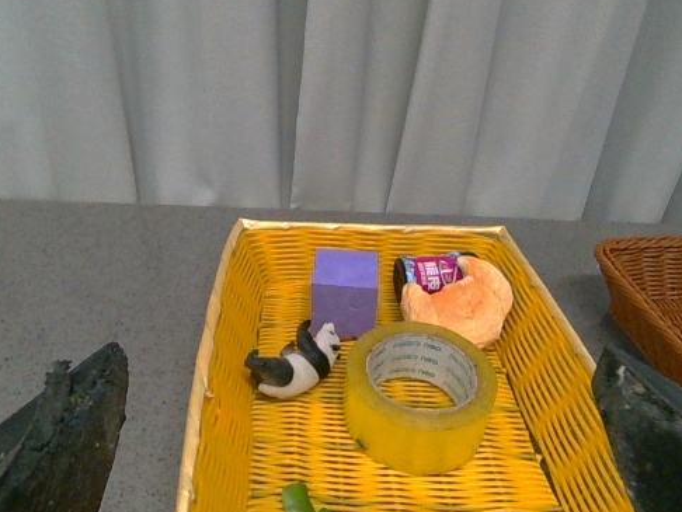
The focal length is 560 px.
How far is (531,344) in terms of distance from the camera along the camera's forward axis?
0.479 m

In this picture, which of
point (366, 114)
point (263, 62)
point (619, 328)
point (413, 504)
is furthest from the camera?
point (366, 114)

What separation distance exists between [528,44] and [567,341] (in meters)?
0.352

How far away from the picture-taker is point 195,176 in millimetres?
696

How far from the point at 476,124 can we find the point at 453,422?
0.407m

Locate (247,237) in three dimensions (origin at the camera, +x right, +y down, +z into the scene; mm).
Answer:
(-94, -18, 560)

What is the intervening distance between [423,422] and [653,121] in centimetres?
54.2

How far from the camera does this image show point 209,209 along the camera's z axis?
0.707m

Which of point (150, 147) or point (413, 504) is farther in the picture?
point (150, 147)

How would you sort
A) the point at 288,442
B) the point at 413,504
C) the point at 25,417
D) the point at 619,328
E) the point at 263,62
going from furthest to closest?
the point at 263,62 → the point at 619,328 → the point at 288,442 → the point at 413,504 → the point at 25,417

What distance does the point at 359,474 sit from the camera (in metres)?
0.393

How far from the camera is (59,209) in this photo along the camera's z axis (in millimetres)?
675

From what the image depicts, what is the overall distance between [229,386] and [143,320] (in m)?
0.156

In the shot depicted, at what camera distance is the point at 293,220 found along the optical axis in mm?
698

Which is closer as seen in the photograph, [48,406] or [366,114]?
[48,406]

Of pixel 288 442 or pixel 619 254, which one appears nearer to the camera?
pixel 288 442

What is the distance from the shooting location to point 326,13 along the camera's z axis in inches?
22.58

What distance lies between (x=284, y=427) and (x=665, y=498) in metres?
0.356

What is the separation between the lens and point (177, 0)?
58.4 centimetres

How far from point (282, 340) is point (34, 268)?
0.287 metres

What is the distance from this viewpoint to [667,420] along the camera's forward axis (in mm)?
84

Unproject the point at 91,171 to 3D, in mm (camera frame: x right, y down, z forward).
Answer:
(-308, -104, 672)

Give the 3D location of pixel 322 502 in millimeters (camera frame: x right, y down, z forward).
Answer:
(-13, 164, 368)
